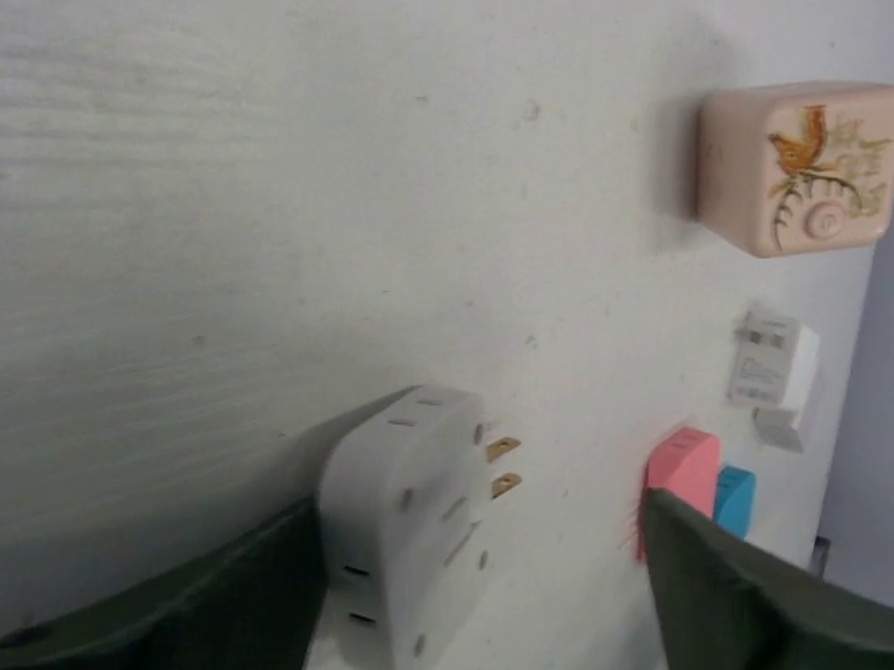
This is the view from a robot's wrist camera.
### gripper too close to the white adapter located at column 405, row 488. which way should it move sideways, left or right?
right

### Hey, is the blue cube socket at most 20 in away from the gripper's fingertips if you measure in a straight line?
yes

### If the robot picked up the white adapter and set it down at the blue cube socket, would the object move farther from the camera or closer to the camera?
farther

